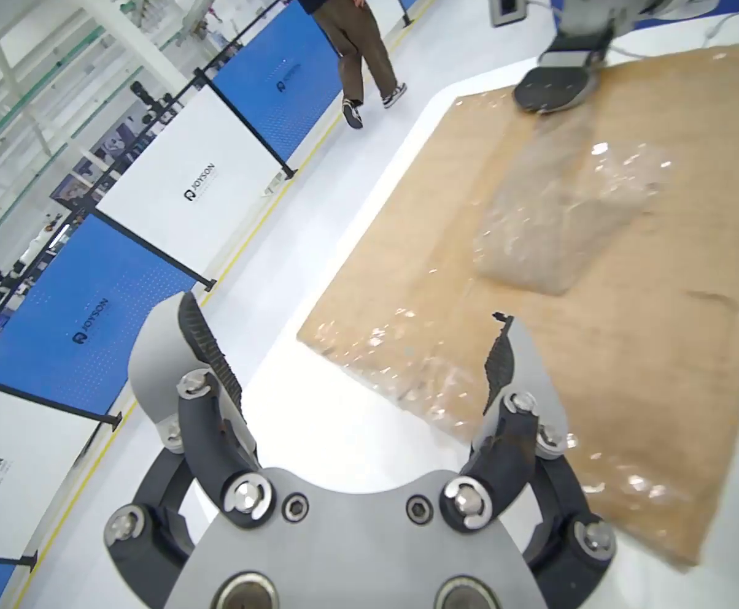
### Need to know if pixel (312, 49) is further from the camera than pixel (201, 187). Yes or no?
Yes.

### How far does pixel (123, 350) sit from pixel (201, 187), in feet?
5.0 ft.

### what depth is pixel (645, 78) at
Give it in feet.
1.2 ft.

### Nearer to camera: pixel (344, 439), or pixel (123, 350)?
Pixel (344, 439).

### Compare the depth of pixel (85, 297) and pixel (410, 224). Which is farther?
Pixel (85, 297).

